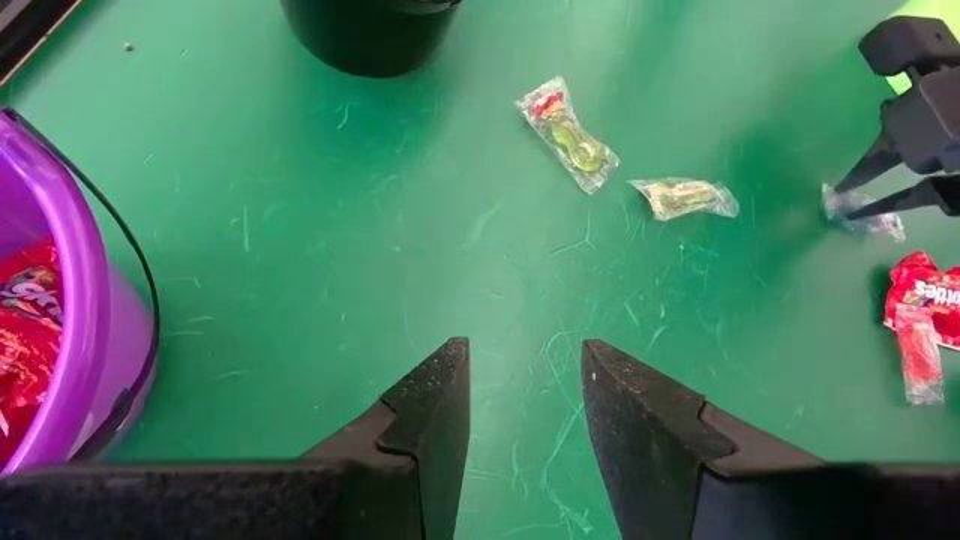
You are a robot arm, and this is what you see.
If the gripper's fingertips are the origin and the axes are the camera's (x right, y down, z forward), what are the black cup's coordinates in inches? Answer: (-2.8, -6.1, 6.5)
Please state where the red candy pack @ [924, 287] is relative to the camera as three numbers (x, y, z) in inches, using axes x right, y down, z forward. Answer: (13.5, 0.4, 14.8)
